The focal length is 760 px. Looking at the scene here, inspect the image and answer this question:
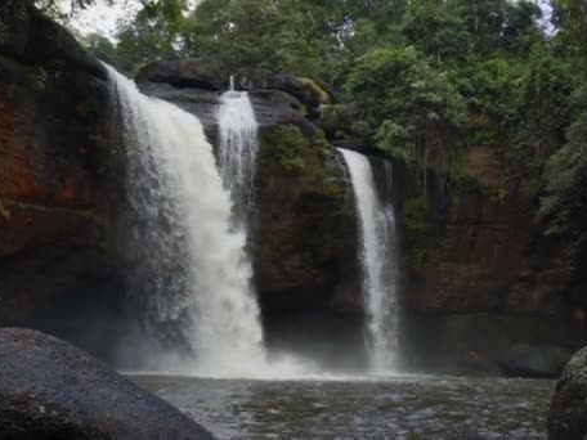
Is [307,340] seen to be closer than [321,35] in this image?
Yes

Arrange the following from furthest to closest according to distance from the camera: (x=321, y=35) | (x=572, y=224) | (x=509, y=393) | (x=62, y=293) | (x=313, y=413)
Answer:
(x=321, y=35), (x=572, y=224), (x=62, y=293), (x=509, y=393), (x=313, y=413)

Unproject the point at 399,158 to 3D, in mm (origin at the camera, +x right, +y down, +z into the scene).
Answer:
(3022, -1740, 21555)

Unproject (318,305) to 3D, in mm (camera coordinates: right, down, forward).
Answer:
(671, 2285, 20302)

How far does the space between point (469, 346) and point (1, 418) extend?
1802cm

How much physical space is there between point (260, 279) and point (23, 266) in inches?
221

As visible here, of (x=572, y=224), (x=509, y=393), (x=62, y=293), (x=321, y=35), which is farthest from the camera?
(x=321, y=35)

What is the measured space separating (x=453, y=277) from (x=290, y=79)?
785 cm

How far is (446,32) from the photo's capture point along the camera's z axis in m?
28.0

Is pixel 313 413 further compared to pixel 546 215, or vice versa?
pixel 546 215

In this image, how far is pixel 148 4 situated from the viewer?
1057 cm

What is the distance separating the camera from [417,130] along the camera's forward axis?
22.0m

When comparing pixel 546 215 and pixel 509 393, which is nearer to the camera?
pixel 509 393

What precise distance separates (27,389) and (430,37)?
24.8 meters

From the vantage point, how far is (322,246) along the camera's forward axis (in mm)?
19455

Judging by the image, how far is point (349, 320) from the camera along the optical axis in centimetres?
2055

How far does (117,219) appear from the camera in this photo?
16.7 m

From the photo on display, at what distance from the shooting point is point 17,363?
588 cm

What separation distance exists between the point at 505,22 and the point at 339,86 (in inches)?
314

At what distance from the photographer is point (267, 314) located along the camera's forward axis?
779 inches

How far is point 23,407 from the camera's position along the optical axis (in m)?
5.57

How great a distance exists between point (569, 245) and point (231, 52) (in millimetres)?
14394

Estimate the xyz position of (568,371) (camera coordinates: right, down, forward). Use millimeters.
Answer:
(2851, 1570, 7793)
